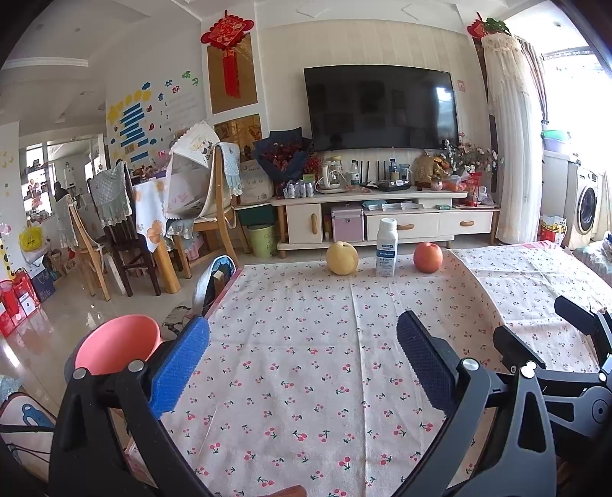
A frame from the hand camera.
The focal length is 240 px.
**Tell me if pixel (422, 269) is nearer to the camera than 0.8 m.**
yes

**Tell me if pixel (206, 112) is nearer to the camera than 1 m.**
no

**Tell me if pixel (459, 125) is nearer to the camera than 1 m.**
no

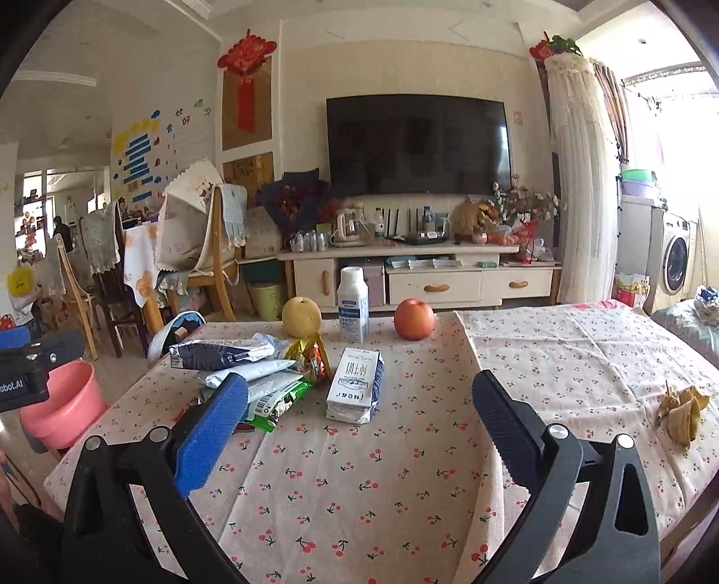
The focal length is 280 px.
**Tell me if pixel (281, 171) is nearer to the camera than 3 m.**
yes

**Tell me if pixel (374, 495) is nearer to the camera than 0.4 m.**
yes

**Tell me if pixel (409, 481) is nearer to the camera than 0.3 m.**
yes

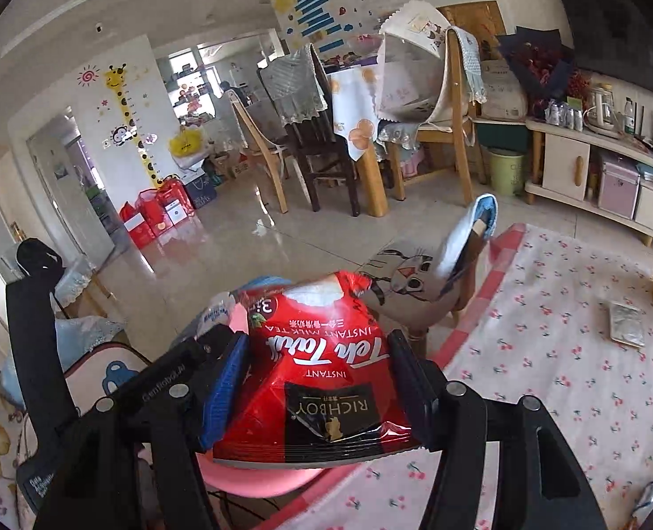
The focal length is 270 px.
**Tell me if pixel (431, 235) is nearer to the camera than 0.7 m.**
no

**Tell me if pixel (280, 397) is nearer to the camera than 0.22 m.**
yes

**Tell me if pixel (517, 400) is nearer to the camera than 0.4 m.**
yes

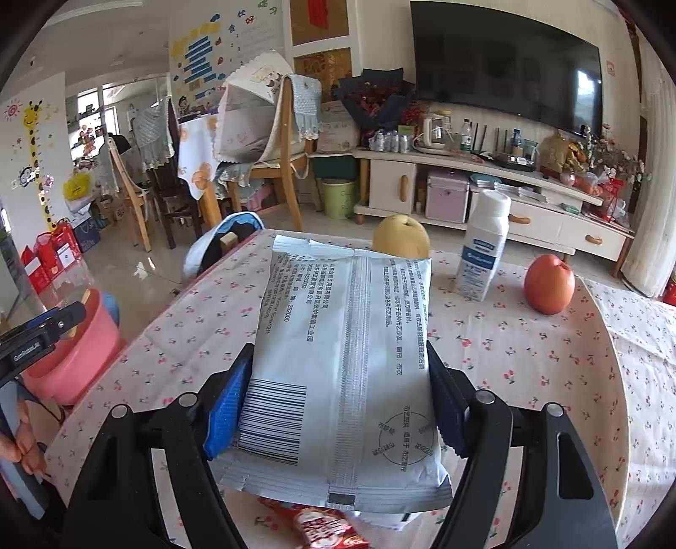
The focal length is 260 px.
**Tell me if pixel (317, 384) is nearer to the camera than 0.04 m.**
no

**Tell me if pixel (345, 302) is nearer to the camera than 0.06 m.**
no

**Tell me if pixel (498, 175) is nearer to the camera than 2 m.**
yes

